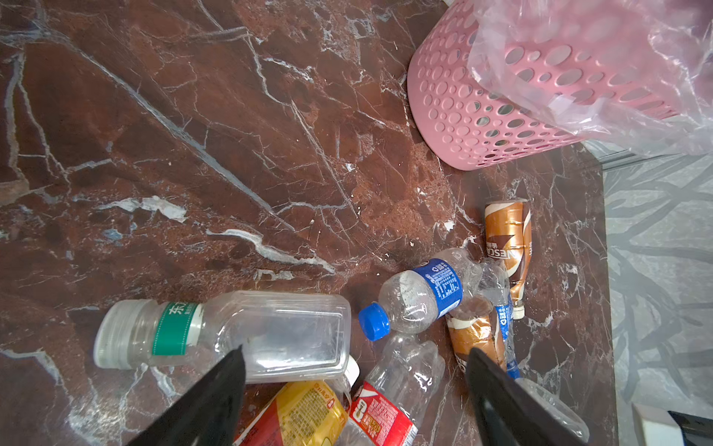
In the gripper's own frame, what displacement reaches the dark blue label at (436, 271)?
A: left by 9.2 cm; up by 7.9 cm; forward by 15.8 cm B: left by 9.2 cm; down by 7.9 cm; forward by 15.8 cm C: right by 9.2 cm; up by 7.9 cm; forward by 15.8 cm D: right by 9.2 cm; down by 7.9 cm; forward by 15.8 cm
D
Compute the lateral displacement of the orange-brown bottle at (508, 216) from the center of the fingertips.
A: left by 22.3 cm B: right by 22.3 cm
B
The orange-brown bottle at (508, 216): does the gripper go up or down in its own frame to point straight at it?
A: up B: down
B
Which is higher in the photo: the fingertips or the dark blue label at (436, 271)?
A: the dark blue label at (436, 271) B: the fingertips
A
